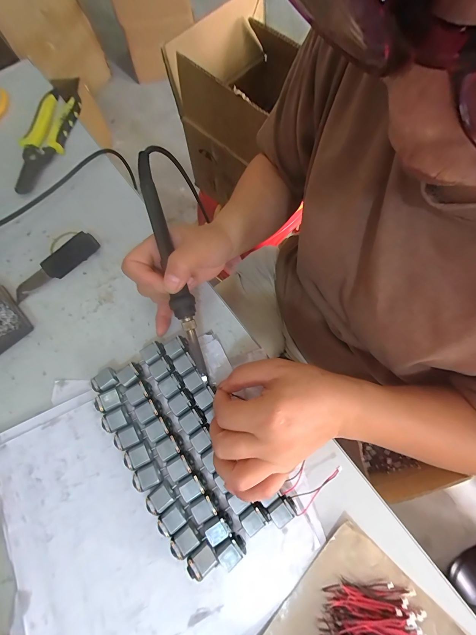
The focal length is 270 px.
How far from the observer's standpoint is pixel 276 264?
1.452 feet

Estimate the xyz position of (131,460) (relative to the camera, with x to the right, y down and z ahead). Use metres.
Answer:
(-0.096, 0.129, 0.241)

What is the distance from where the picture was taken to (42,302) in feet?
0.979

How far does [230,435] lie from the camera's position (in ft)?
0.671

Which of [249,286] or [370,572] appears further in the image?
[249,286]

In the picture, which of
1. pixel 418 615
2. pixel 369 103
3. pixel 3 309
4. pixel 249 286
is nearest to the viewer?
pixel 369 103

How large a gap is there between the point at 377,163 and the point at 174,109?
1651 millimetres

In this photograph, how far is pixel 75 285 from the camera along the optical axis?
0.306 m

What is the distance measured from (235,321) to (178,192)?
1082mm

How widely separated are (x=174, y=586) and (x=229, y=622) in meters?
0.053

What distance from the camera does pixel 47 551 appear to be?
232 millimetres

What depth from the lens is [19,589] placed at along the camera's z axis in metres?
0.222

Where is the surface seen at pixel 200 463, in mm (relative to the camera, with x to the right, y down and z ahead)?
(-35, 134, 246)

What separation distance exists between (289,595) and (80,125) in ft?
1.929

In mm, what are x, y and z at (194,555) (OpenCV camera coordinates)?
(-36, 196, 220)

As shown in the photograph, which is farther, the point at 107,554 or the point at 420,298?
the point at 107,554

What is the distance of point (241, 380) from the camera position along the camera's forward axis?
0.229 meters

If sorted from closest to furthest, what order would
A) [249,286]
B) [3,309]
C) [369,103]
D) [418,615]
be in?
[369,103], [418,615], [3,309], [249,286]

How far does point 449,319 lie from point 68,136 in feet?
1.575

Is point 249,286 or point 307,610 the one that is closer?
point 307,610

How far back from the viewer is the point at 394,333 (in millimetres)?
224

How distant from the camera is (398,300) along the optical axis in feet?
0.690

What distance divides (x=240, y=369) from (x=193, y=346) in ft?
0.161
